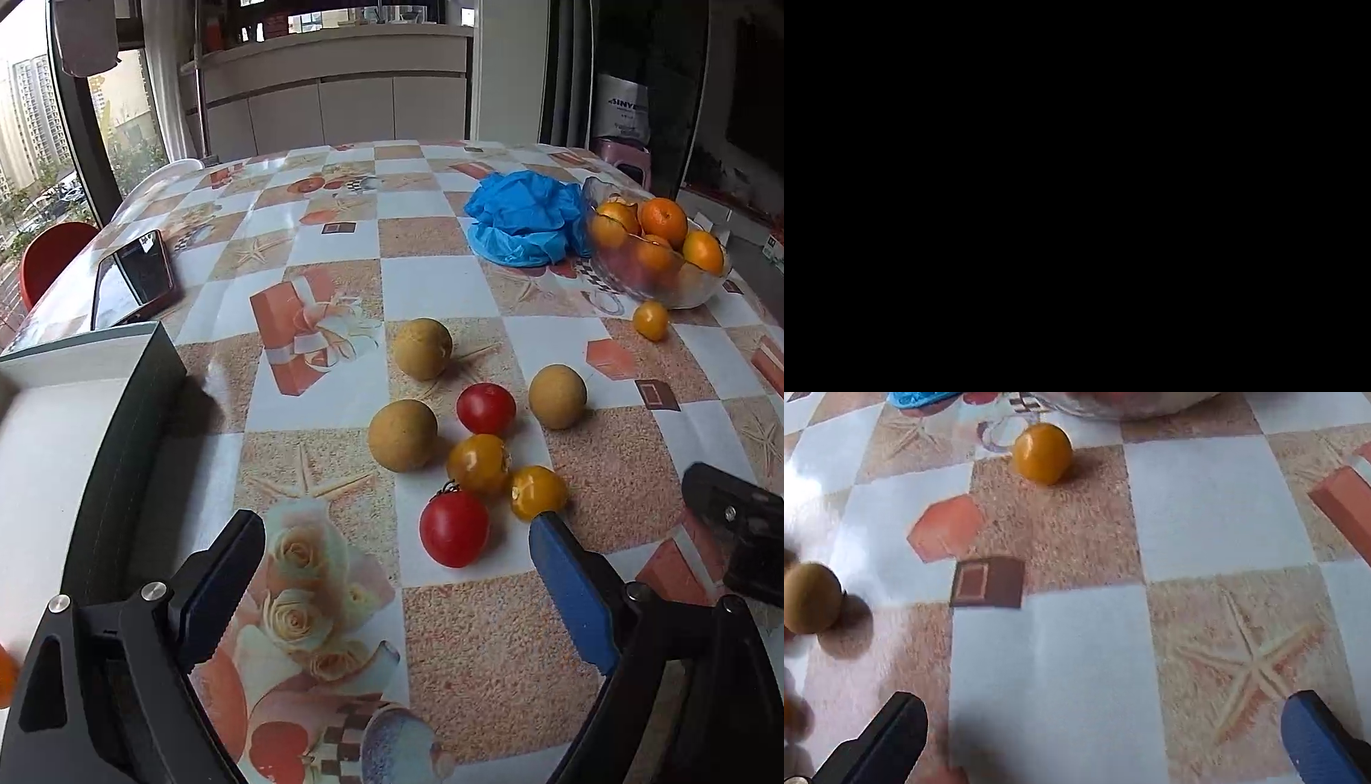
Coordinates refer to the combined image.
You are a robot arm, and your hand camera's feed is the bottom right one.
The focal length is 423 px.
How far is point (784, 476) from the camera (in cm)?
18.5
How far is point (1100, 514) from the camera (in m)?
0.151
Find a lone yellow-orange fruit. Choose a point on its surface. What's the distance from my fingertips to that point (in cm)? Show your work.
Where the fingertips would meet: pixel (1106, 692), depth ≈ 12.9 cm
Lone yellow-orange fruit: pixel (1043, 452), depth ≈ 14.8 cm
Forward = object depth - fingertip depth = 14.8 - 12.9 = 1.9 cm
Right of the fingertips ≈ -2.3 cm
Down from the fingertips ≈ -8.1 cm
Straight-line distance = √(forward² + right² + down²) = √(1.9² + (-2.3)² + (-8.1)²) = 8.6 cm
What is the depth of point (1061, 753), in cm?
11.1
